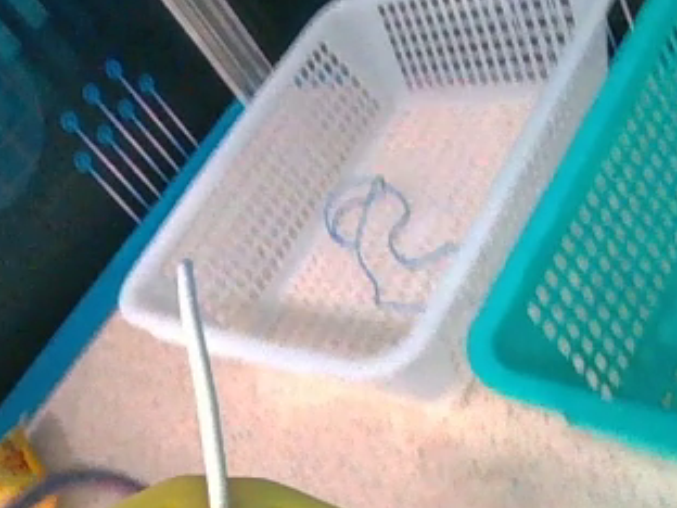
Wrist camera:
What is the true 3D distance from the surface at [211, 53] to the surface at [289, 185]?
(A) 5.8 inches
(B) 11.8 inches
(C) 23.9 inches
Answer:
B
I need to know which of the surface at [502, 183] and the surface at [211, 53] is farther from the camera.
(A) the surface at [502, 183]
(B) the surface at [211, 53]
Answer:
B
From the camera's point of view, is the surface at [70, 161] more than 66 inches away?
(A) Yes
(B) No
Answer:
B
